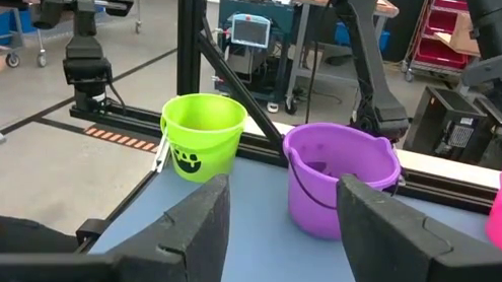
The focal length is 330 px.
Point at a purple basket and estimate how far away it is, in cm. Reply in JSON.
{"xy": [331, 150], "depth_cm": 55.2}
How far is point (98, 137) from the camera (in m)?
2.20
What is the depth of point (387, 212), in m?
0.08
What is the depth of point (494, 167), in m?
2.13
